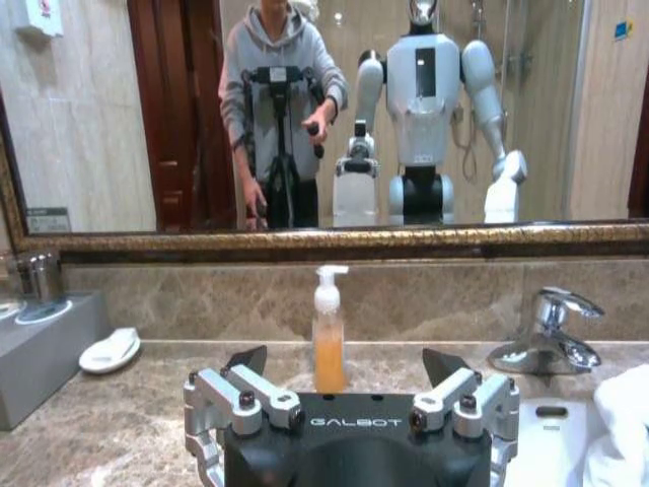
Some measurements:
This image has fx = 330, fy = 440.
- Where along the depth axis is pixel column 554, row 308, counting from the camera?
- 41 cm
- What is the depth value of pixel column 464, row 180?
- 219 cm
- How far away from the viewer does pixel column 392, row 67 sit?
- 101 cm
